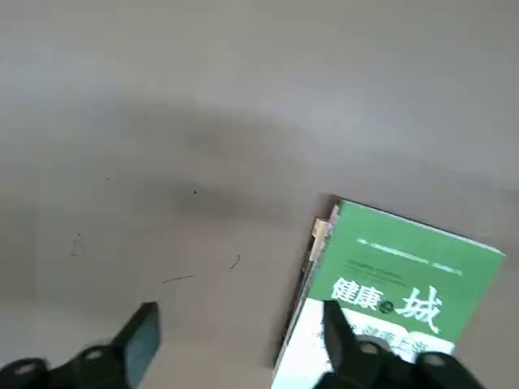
Prompt: how much further forward from the fingertips to the book at <408, 281>
Answer in mm.
Response: 169

Prompt: how far is the book at <408, 281> off the gripper centerline, left or right in mm?
Response: 164 right

